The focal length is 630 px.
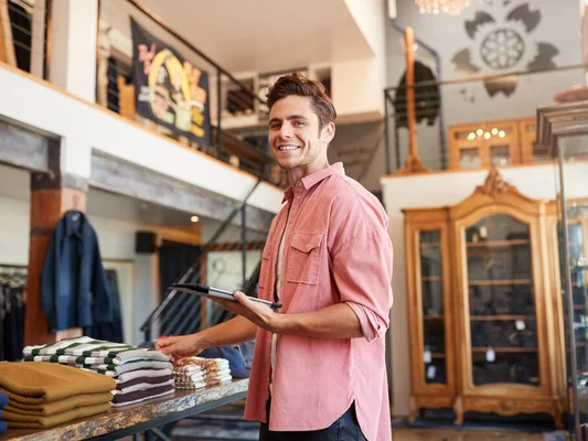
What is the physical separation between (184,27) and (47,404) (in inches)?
293

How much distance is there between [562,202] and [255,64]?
6.25 meters

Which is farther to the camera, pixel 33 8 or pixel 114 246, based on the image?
pixel 114 246

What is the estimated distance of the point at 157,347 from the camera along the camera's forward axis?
1.92 m

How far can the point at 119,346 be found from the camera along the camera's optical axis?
6.06 feet

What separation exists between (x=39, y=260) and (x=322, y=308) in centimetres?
331

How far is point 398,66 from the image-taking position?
945cm

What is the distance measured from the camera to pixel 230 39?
27.9 feet

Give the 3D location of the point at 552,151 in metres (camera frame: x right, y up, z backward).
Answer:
(1.70, 0.45, -4.21)

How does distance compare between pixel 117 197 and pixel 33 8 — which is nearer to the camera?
pixel 33 8

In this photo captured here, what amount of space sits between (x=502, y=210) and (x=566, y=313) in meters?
2.53

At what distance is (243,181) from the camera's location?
23.1 feet

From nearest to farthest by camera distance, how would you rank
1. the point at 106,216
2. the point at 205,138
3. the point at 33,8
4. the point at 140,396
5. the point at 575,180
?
1. the point at 140,396
2. the point at 575,180
3. the point at 33,8
4. the point at 205,138
5. the point at 106,216

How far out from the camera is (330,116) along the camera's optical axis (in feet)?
5.11

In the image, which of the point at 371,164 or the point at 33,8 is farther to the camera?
the point at 371,164

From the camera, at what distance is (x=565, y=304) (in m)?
3.99

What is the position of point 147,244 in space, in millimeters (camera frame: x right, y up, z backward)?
(-2195, -355, -9468)

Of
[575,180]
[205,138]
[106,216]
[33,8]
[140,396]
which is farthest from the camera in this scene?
[106,216]

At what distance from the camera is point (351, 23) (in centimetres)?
794

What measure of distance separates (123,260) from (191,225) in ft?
3.67

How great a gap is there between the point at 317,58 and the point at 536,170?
148 inches

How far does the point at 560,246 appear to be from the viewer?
4.04m

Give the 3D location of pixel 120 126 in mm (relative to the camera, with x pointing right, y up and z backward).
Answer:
(-1341, 730, -4895)
